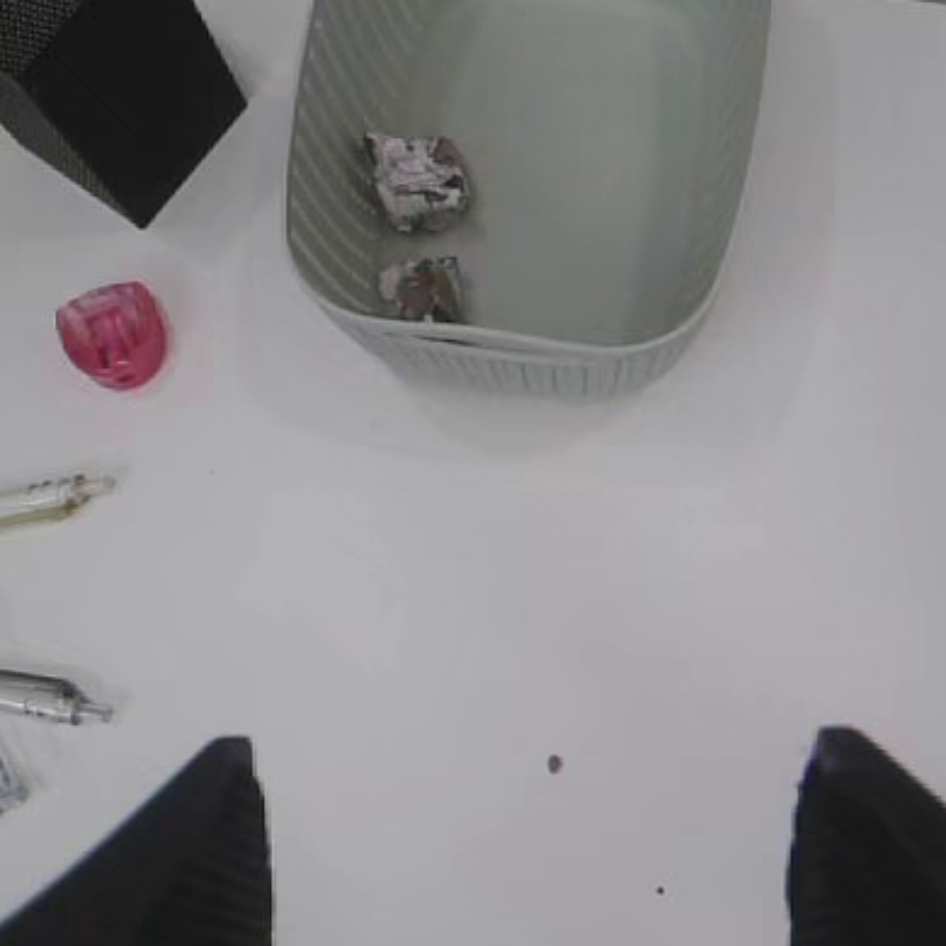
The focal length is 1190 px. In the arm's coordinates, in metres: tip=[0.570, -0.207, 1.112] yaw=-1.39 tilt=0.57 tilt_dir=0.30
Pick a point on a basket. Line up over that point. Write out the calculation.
Basket: at (595, 103)
Spot straight below the gripper: (570, 708)
Offset right in the picture ≈ 0.013 m
Offset up in the picture ≈ 0.249 m
Picture right, in the arm's axes = (cos(yaw), sin(yaw)) = (cos(-1.39), sin(-1.39)) = (0.180, -0.984)
Picture up, in the arm's axes = (-sin(yaw), cos(yaw)) = (0.984, 0.180)
Move = offset right × picture right + offset up × picture up = 0.013 × (0.180, -0.984) + 0.249 × (0.984, 0.180) = (0.247, 0.032) m
New position = tip + move = (0.570, -0.207) + (0.247, 0.032) = (0.817, -0.175) m
Length of the move = √(0.247² + 0.032²) = 0.249 m
Lined up before moving (within 0.02 m)? 0.249 ≥ 0.02, so no
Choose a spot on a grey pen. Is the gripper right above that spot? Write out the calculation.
Grey pen: at (47, 697)
Spot straight below the gripper: (570, 708)
Offset right in the picture ≈ -0.196 m
Offset up in the picture ≈ 0.005 m
Picture right, in the arm's axes = (cos(yaw), sin(yaw)) = (cos(-1.39), sin(-1.39)) = (0.180, -0.984)
Picture up, in the arm's axes = (-sin(yaw), cos(yaw)) = (0.984, 0.180)
Move = offset right × picture right + offset up × picture up = -0.196 × (0.180, -0.984) + 0.005 × (0.984, 0.180) = (-0.030, 0.194) m
New position = tip + move = (0.570, -0.207) + (-0.030, 0.194) = (0.540, -0.013) m
Length of the move = √((-0.030)² + 0.194²) = 0.196 m
Lined up (within 0.02 m)? 0.196 ≥ 0.02, so no
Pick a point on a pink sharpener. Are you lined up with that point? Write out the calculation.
Pink sharpener: at (110, 326)
Spot straight below the gripper: (570, 708)
Offset right in the picture ≈ -0.181 m
Offset up in the picture ≈ 0.151 m
Picture right, in the arm's axes = (cos(yaw), sin(yaw)) = (cos(-1.39), sin(-1.39)) = (0.180, -0.984)
Picture up, in the arm's axes = (-sin(yaw), cos(yaw)) = (0.984, 0.180)
Move = offset right × picture right + offset up × picture up = -0.181 × (0.180, -0.984) + 0.151 × (0.984, 0.180) = (0.116, 0.205) m
New position = tip + move = (0.570, -0.207) + (0.116, 0.205) = (0.686, -0.002) m
Length of the move = √(0.116² + 0.205²) = 0.236 m
Lined up (within 0.02 m)? 0.236 ≥ 0.02, so no
